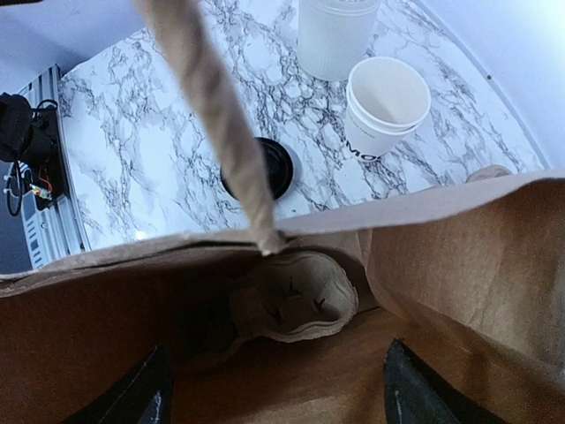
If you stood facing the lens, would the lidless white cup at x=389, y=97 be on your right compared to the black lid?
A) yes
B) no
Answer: B) no
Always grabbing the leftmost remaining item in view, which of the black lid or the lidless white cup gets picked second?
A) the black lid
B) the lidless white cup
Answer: B) the lidless white cup
